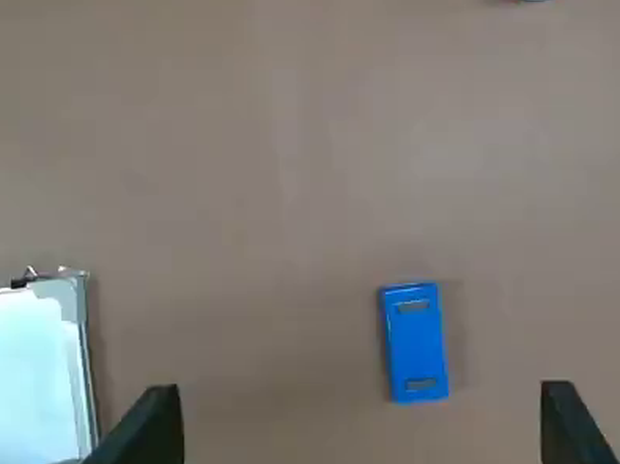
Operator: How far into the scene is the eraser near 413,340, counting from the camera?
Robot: 22.4 inches from the camera.
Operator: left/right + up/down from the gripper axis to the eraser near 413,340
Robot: Move the gripper 0.7 inches right and 5.9 inches down.
